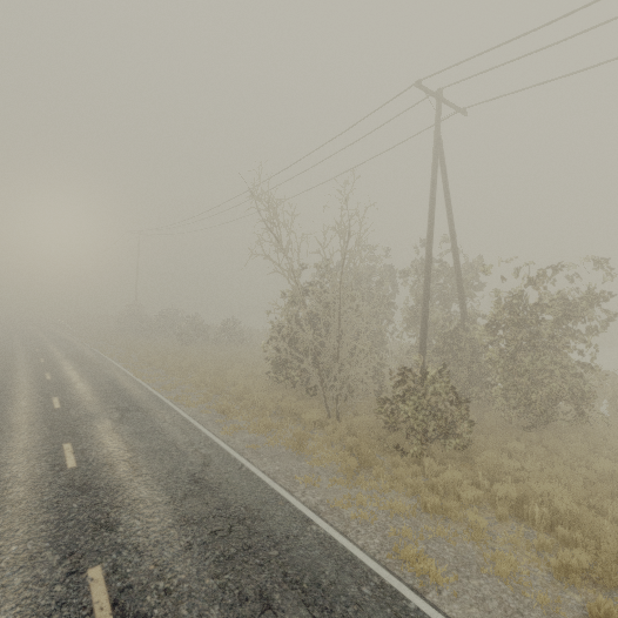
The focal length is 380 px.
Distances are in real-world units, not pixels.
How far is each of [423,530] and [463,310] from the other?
9.61m

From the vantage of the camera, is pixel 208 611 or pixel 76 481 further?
pixel 76 481

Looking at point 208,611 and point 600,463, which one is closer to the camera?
point 208,611

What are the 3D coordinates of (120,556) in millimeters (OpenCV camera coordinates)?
(-2950, 3878, 5982)

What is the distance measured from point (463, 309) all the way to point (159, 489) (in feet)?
40.0

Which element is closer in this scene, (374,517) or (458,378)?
(374,517)

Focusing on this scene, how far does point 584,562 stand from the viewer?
6020 millimetres

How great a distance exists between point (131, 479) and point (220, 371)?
1162 centimetres

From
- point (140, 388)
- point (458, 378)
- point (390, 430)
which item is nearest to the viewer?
point (390, 430)

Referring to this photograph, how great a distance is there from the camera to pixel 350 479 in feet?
30.2

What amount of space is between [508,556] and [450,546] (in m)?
0.92

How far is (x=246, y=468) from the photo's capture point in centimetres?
937

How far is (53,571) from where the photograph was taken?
18.5 feet

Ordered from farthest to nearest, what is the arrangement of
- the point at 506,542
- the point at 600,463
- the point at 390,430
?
the point at 390,430 > the point at 600,463 > the point at 506,542

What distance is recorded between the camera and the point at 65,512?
7.14 metres

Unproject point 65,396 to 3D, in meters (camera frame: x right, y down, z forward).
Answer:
(-9.82, 3.54, 15.30)

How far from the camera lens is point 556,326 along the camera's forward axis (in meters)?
11.5

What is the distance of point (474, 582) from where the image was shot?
5920mm

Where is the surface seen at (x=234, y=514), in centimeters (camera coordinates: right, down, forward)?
(-142, 393, 728)

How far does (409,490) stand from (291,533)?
3.11m

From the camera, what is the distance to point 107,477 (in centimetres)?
855

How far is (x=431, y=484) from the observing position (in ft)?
28.4

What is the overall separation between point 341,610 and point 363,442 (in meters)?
5.54
